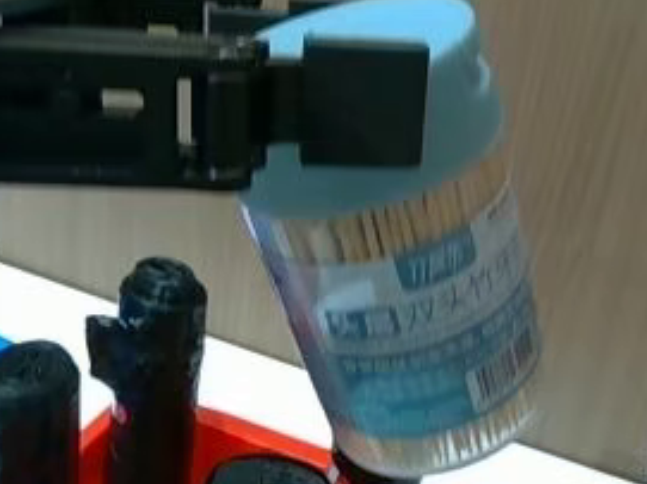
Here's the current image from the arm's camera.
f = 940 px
What depth would a depth sensor at the camera report for point (261, 401)? In mm, please.
Answer: 649
Which is further off, point (612, 134) or point (51, 70)?
Answer: point (612, 134)
Find the distance between point (280, 156) and point (385, 413). In mm, please.
Answer: 55
What's the camera's distance to point (385, 413)? In mm, please.
Answer: 175
